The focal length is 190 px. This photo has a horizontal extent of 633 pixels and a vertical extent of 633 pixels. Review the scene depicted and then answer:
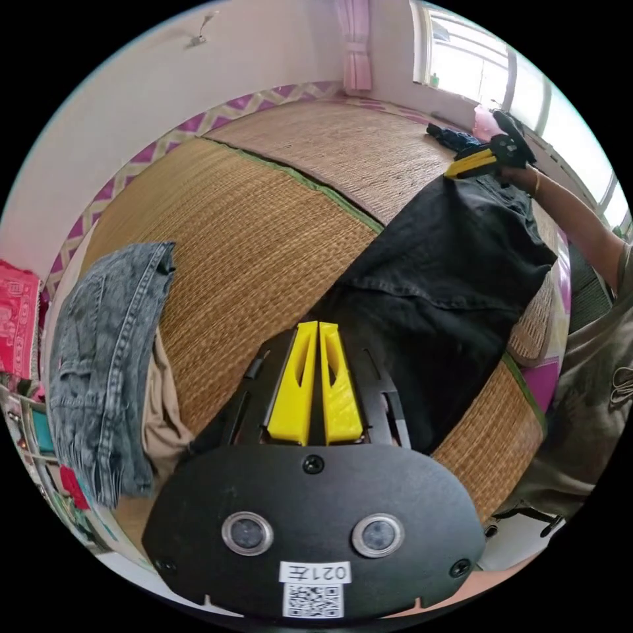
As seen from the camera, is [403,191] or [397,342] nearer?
[397,342]

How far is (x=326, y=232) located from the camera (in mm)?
382

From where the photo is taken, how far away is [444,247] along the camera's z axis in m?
0.342

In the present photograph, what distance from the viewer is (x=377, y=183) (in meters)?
0.458

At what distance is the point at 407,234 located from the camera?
1.195 feet

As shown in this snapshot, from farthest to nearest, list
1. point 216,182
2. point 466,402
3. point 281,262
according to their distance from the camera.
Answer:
point 216,182
point 281,262
point 466,402

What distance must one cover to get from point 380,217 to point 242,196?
0.411 meters

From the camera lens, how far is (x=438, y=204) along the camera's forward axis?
39.9 cm

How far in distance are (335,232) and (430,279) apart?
22.3 cm

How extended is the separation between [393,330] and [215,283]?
0.369m

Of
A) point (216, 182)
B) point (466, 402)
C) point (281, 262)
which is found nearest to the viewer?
point (466, 402)

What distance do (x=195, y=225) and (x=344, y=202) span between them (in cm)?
44.5

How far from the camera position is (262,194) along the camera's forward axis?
1.491ft

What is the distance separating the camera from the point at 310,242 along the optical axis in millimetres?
375

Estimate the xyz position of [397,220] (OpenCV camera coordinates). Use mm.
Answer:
(190, -248, 387)

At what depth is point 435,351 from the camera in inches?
10.69

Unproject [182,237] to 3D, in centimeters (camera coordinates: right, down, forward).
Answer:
(-41.8, -26.1, 44.2)

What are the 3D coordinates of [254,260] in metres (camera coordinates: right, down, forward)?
(-0.137, -0.133, 0.372)

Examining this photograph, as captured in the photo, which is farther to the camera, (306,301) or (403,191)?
(403,191)

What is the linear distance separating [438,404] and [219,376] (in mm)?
381

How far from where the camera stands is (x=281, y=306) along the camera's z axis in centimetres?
33.3

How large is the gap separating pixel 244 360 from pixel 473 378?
0.407 meters
